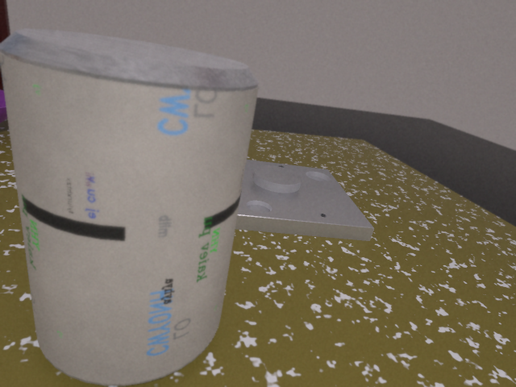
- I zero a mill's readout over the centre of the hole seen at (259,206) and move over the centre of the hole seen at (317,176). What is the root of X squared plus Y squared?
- 10.0 cm
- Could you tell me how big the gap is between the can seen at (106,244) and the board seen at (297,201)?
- 5.6 cm
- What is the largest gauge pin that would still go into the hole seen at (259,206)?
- 1.9 cm
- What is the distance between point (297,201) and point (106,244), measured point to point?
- 18.4 cm
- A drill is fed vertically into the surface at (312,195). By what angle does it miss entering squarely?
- 0°
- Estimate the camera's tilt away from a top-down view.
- 66°
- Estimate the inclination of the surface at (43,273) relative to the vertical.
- 0°
